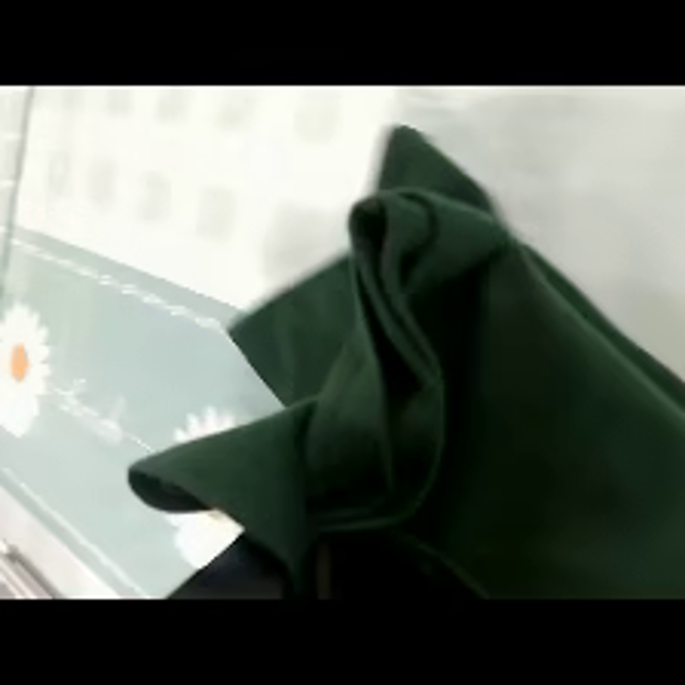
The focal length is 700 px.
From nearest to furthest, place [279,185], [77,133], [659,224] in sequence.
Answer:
[659,224]
[279,185]
[77,133]

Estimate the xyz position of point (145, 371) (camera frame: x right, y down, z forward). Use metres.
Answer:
(-0.124, -0.007, 0.571)

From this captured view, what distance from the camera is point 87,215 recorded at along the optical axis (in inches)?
24.59

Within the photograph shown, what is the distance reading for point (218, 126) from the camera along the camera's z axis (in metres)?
0.505

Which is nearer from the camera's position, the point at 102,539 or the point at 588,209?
the point at 588,209

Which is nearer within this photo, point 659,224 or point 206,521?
point 659,224

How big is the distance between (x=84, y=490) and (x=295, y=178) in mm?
348

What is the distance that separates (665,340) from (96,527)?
1.579 ft

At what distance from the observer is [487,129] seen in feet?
1.204

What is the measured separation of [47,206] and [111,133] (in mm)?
121

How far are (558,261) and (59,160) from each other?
497 millimetres

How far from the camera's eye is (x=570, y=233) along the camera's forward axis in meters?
0.337

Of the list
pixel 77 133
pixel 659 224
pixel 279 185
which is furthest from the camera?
pixel 77 133

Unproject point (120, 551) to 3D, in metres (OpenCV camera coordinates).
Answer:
(-0.149, 0.145, 0.591)

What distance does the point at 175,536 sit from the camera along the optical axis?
54.2cm

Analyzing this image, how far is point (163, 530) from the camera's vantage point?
553 mm

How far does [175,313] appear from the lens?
54.3 cm

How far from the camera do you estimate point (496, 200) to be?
36.2 centimetres

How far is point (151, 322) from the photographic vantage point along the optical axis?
0.565 meters

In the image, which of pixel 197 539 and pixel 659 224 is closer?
pixel 659 224

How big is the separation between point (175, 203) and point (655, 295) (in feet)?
1.160

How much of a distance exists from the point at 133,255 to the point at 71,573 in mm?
297

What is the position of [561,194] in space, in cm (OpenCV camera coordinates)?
(12.8, -9.0, 34.0)
